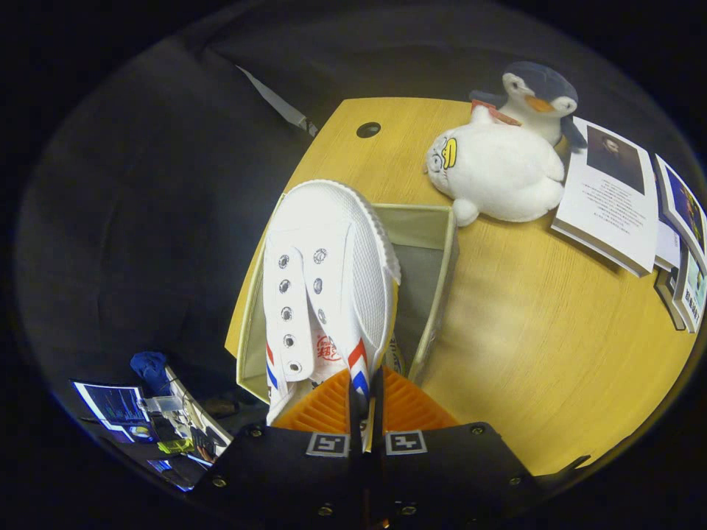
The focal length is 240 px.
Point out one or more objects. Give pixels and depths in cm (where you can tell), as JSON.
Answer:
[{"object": "white shoe", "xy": [330, 280], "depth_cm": 12.3}, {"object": "open box", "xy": [436, 287]}]

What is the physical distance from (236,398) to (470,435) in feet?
6.213

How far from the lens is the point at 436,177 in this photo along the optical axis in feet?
1.037

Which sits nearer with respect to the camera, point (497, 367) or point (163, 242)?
point (497, 367)

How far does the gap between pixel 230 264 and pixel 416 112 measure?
34.59 inches

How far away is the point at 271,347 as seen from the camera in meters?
0.133

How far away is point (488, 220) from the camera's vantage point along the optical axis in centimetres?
32.2

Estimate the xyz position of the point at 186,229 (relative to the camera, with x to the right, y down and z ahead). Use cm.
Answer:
(-58.6, -14.9, 69.4)

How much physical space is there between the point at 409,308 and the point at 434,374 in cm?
12.4

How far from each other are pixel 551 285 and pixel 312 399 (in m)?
0.345

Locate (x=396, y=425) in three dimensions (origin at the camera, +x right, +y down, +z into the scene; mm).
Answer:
(16, 73, 74)

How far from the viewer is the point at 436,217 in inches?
7.99

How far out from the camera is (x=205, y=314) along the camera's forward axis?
34.01 inches

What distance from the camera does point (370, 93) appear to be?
51.6cm

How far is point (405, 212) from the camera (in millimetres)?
213

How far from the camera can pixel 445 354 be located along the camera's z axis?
1.024 feet

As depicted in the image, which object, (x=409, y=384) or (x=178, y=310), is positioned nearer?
(x=409, y=384)

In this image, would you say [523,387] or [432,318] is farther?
[523,387]
